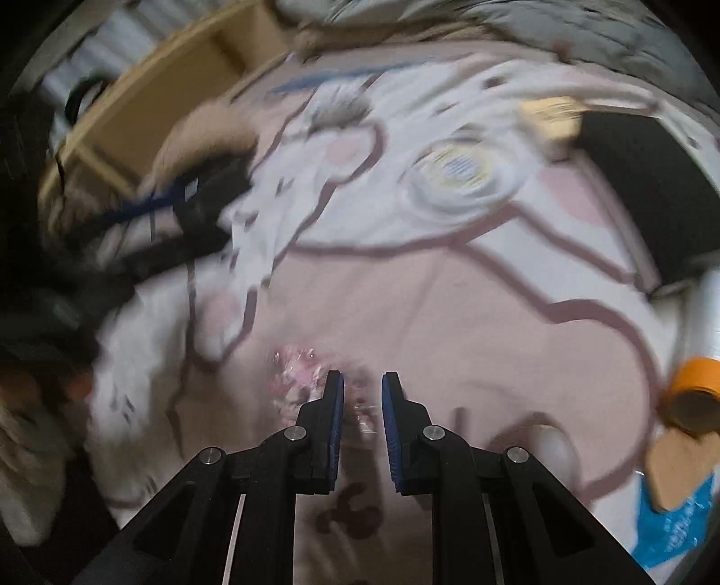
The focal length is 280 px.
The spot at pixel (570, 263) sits 4.7 inches from the camera.
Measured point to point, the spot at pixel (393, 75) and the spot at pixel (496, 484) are 14.1 inches apart.
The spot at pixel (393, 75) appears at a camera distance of 9.0 inches.
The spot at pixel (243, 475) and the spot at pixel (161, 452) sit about 7.1 inches from each other.
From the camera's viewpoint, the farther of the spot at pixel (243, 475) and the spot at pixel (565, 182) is the spot at pixel (565, 182).
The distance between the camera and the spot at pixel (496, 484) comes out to 2.4 inches.
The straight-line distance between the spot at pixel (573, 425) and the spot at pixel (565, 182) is 5.9 inches.
